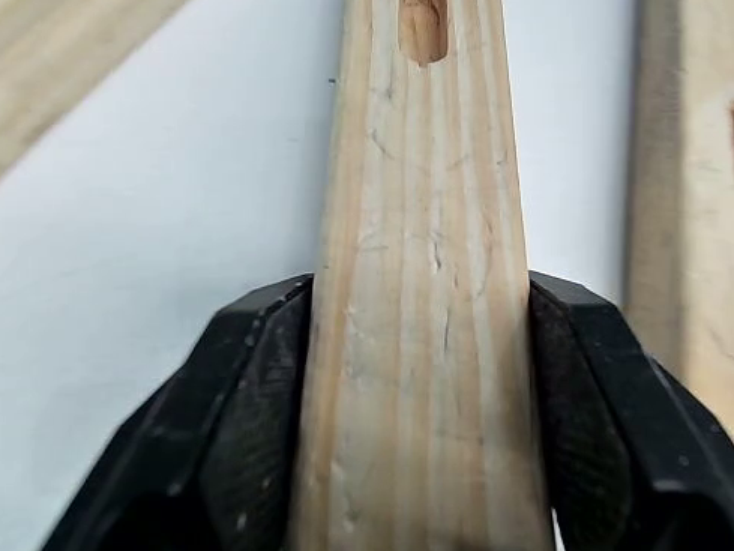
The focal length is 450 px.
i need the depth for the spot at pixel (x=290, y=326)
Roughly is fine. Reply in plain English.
Roughly 80 mm.
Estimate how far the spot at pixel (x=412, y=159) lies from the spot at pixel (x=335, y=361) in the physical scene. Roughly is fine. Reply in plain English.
Around 46 mm.
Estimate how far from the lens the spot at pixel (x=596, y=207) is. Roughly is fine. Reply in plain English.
Roughly 121 mm from the viewpoint.
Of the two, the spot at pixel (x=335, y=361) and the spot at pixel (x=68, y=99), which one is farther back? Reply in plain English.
That would be the spot at pixel (x=68, y=99).
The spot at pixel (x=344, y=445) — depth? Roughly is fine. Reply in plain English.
Its depth is about 74 mm.
